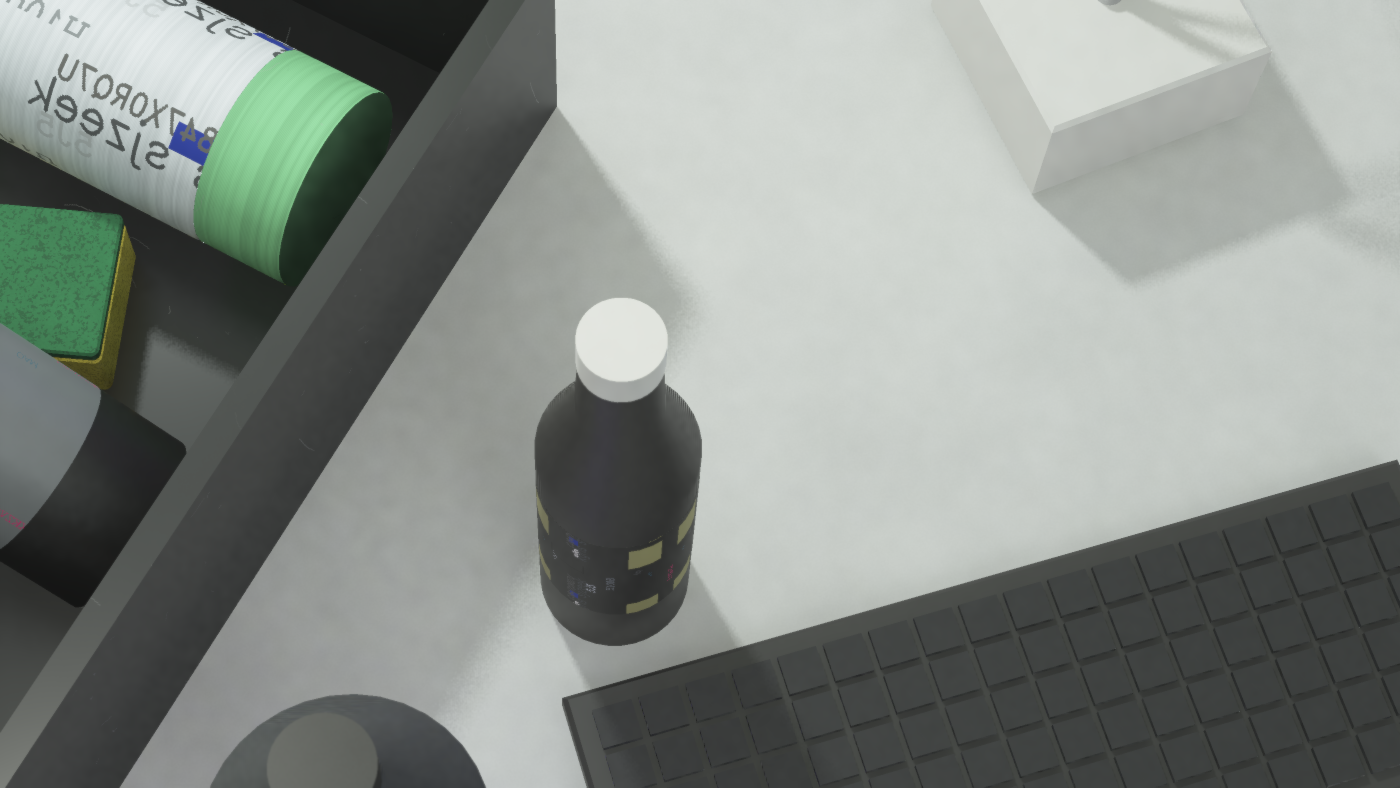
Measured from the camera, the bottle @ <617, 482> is 920 mm away.
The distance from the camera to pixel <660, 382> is 881 mm.
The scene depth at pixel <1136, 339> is 1126 mm.
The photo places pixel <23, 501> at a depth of 987 mm.
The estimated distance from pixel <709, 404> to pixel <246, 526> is 202 mm.
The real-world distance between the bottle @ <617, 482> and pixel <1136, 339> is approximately 302 mm.
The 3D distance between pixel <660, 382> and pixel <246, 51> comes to 283 mm.
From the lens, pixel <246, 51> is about 1065 mm away.
